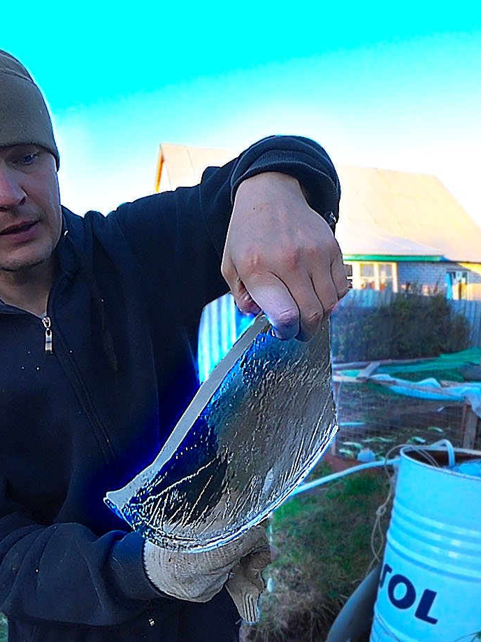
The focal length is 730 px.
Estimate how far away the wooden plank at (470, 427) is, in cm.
550.0
